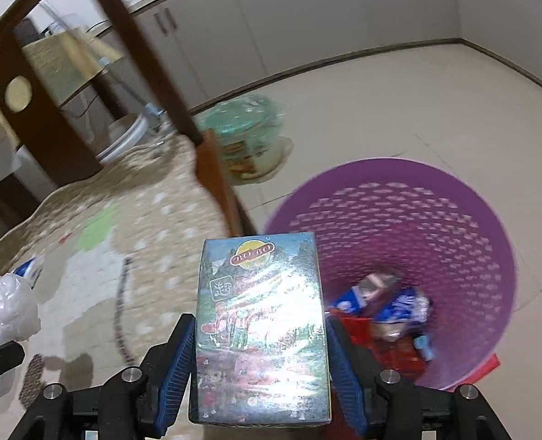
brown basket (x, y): No brown basket in view
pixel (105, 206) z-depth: 354 mm
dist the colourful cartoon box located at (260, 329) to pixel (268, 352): 9 mm
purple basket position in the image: (469, 224)
